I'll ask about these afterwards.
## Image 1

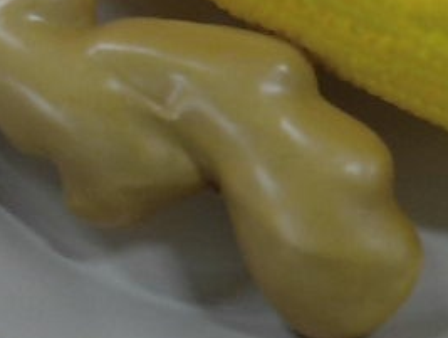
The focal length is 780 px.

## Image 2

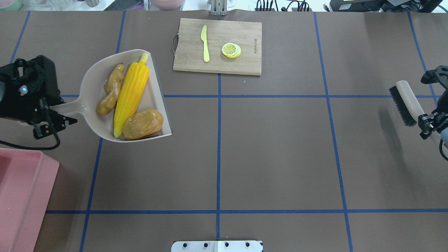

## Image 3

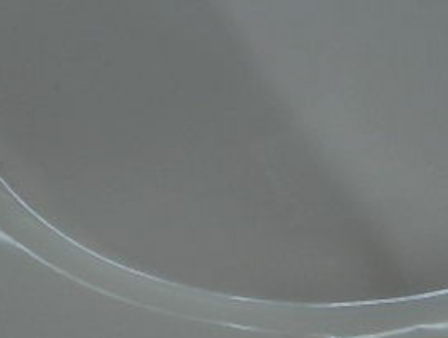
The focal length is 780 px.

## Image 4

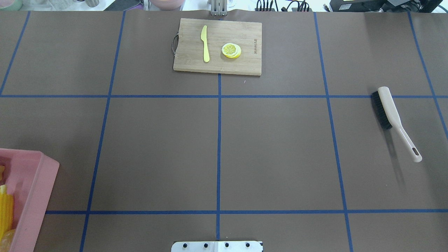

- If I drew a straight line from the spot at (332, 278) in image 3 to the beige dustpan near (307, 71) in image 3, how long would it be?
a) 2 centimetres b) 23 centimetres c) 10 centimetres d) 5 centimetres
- d) 5 centimetres
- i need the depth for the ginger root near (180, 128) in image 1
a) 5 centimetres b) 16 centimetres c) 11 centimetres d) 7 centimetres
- b) 16 centimetres
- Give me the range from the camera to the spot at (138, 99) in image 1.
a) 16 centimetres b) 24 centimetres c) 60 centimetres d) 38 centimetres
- a) 16 centimetres
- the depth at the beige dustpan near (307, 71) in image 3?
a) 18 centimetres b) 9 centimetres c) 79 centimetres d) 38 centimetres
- a) 18 centimetres
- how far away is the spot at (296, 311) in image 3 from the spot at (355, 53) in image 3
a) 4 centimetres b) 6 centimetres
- b) 6 centimetres
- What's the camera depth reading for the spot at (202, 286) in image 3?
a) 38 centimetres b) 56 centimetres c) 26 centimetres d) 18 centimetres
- d) 18 centimetres
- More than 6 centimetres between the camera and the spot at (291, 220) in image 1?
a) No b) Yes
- b) Yes
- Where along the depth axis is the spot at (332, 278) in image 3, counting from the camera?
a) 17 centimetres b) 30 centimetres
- a) 17 centimetres
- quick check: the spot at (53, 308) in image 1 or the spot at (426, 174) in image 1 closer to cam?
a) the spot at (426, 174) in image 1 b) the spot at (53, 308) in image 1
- b) the spot at (53, 308) in image 1
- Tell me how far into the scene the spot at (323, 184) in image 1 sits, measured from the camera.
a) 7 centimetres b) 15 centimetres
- b) 15 centimetres
